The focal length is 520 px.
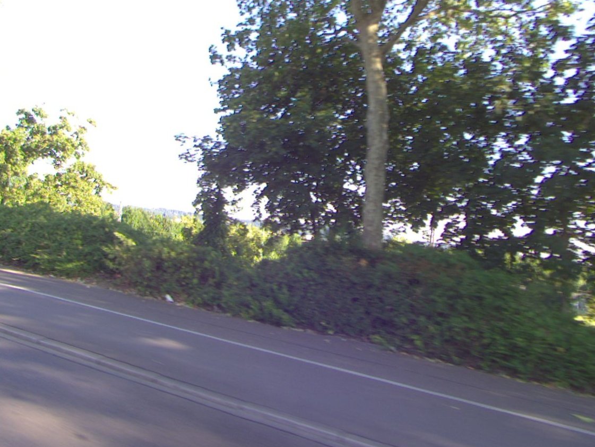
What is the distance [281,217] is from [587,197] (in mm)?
6649

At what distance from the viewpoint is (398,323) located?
8666 millimetres

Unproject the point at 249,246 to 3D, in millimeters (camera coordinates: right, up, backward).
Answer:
(-1886, -882, -20329)

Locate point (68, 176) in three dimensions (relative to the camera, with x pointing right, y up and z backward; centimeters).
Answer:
(-1115, 222, -2457)

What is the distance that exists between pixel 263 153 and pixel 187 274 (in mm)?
3066

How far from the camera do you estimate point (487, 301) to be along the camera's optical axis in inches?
333

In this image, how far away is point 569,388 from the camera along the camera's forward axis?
7.61m

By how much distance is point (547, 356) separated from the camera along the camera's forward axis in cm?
782

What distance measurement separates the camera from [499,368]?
8.01 meters

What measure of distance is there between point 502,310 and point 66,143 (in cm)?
2145

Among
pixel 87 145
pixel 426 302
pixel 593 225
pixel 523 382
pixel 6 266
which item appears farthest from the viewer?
pixel 87 145

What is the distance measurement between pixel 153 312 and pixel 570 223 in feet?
25.3

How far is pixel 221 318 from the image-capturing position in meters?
9.57

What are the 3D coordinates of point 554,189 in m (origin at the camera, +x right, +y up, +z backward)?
(3.93, 0.50, -8.60)

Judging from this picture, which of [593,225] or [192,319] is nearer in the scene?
[192,319]

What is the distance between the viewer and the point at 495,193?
33.2 feet

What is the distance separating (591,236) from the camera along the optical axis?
435 inches

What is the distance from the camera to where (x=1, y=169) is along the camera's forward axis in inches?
878

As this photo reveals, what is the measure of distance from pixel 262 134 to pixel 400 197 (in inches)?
206

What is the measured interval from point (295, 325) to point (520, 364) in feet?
11.5

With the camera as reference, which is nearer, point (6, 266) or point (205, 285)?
point (205, 285)

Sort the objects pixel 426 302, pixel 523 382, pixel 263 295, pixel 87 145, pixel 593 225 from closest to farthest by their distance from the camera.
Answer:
1. pixel 523 382
2. pixel 426 302
3. pixel 263 295
4. pixel 593 225
5. pixel 87 145

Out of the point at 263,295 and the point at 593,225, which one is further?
the point at 593,225
